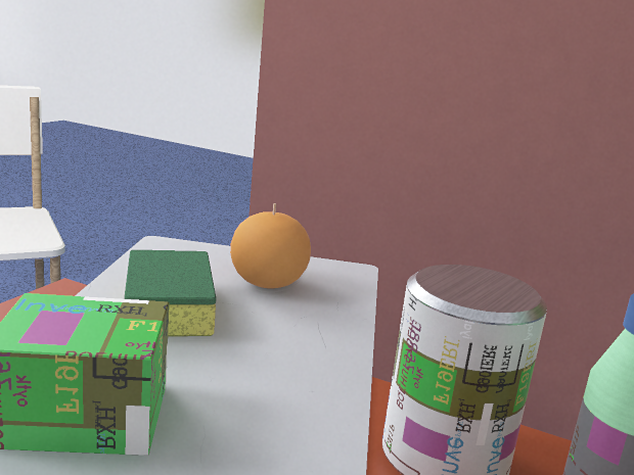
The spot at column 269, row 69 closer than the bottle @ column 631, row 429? no
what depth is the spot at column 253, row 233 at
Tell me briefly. About 57.9 centimeters.
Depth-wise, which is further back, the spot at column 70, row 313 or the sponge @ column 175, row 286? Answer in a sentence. My answer is the sponge @ column 175, row 286.
